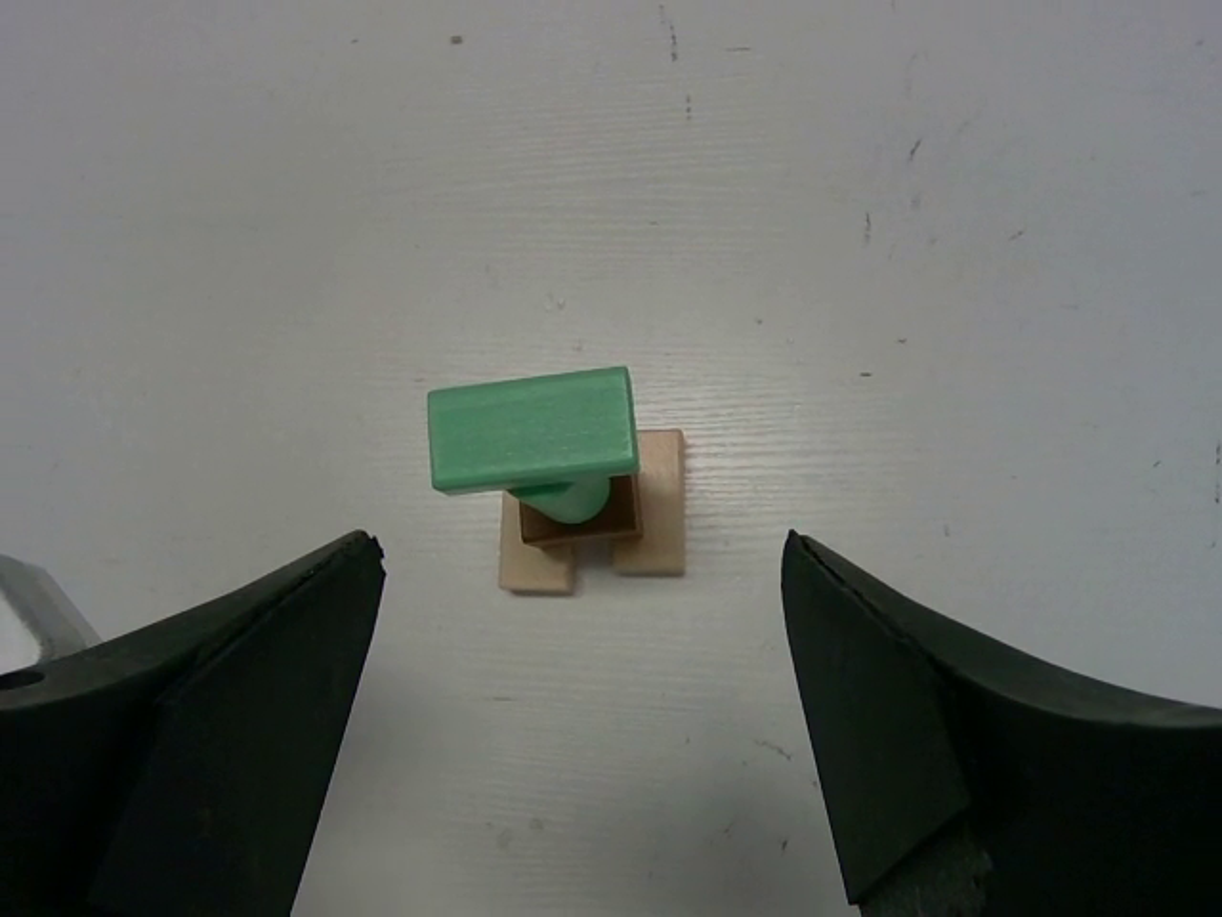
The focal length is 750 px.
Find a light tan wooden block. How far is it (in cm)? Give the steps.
Pixel: (659, 553)
Edges: (648, 432), (648, 574)
Apparent span = 574 − 432 = 142 px
Physical span ≈ 5.9 cm
Distance from the camera = focal length × physical span / apparent span = 750 × 5.9 / 142 = 31.2 cm
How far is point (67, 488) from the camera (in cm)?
36.5
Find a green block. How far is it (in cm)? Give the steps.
Pixel: (541, 430)
Edges: (432, 462), (637, 439)
Apparent span = √((637 − 432)² + (462 − 439)²) = 206 px
Physical span ≈ 5.9 cm
Distance from the camera = focal length × physical span / apparent span = 750 × 5.9 / 206 = 21.5 cm
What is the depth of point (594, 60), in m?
0.37
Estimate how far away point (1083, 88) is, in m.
0.33
